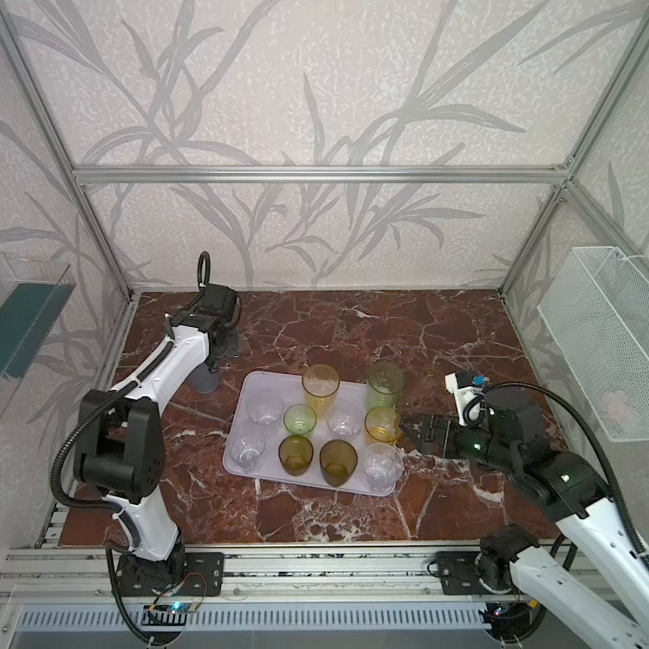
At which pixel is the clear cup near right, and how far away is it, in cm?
(346, 423), 94.6 cm
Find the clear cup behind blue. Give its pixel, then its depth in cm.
(247, 451), 90.8 cm
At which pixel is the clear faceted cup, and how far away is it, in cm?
(262, 414), 95.8 cm
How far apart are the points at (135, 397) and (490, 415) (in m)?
0.488
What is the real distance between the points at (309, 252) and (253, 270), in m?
0.184
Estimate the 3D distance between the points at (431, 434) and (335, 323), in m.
0.559
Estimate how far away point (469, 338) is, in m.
1.136
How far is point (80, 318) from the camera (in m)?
1.046
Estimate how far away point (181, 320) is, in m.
0.665
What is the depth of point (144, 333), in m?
1.143
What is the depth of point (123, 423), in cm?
52.3
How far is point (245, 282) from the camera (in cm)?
126.9
